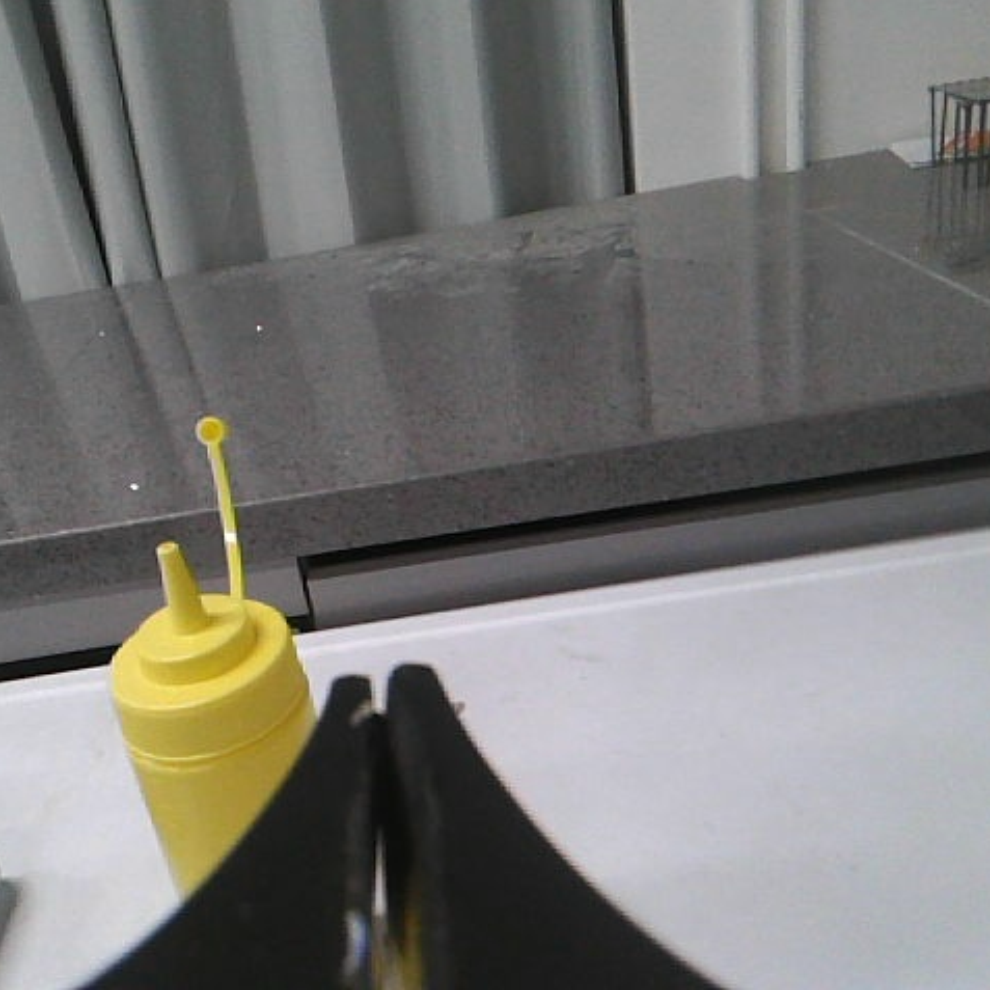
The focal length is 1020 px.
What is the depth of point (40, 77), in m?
1.06
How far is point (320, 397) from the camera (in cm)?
71.8
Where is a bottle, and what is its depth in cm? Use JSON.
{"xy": [210, 688], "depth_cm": 31.7}
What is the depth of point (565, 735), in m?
0.50
